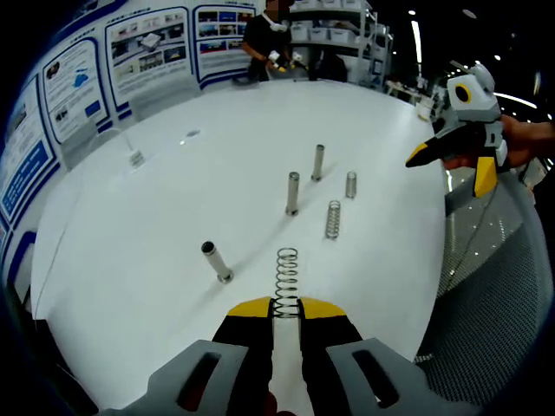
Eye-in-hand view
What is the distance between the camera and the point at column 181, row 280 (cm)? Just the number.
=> 17.0
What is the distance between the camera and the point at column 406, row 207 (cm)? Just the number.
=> 24.6
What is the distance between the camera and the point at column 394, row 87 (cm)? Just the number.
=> 360.5
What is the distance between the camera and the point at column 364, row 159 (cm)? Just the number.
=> 33.4
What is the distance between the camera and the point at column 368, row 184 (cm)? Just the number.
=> 28.1
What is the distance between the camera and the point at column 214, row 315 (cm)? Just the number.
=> 14.8
